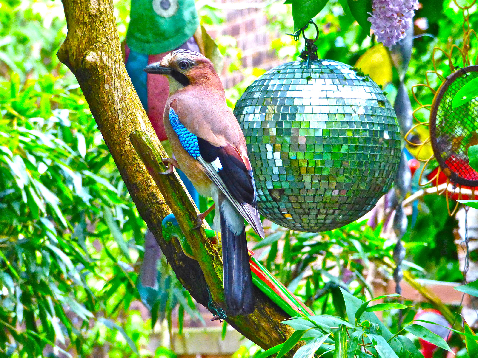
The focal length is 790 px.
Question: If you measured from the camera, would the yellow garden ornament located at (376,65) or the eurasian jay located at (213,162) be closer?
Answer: eurasian jay

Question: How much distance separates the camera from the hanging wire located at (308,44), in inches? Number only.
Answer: 38.2

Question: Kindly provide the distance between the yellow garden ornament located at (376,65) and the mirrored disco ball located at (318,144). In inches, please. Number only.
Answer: 17.7

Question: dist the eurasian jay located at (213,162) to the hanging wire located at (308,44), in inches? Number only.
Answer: 8.5

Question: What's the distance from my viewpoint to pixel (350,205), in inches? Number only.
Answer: 36.1

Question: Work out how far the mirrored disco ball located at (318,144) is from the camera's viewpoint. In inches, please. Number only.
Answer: 34.9

